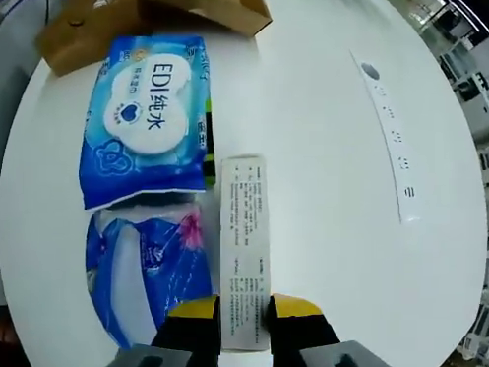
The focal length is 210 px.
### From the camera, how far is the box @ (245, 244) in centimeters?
11.4

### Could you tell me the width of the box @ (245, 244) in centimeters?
2.7

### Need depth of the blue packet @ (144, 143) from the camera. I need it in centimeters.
13.8

